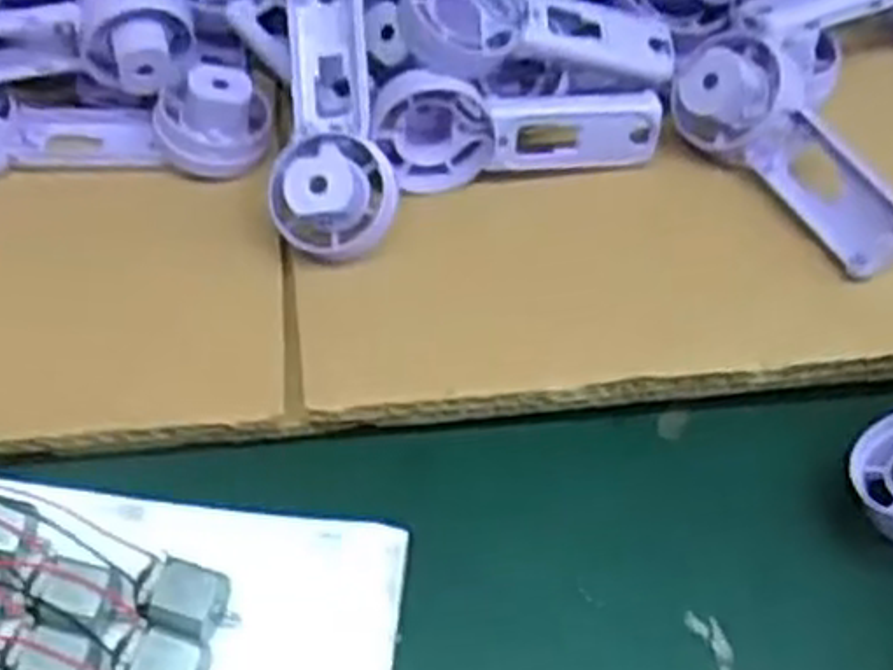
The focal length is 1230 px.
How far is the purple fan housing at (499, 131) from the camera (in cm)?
40.3
